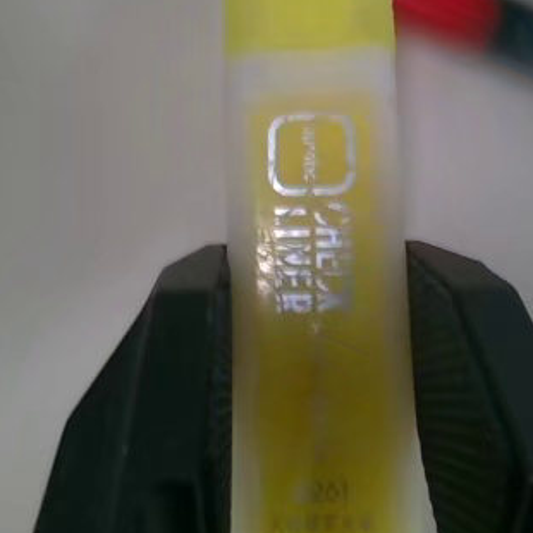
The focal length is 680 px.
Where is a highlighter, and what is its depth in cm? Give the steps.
Position in the image: (306, 215)
Edge pixels: (229, 228), (399, 226)
Span in the image = √((399 - 229)² + (228 - 226)²) = 170 px
Physical span ≈ 2.2 cm
Depth = focal length × physical span / span in the image = 680 × 2.2 / 170 = 8.8 cm
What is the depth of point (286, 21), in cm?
9.2
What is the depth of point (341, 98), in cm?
9.1
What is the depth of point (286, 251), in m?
0.088
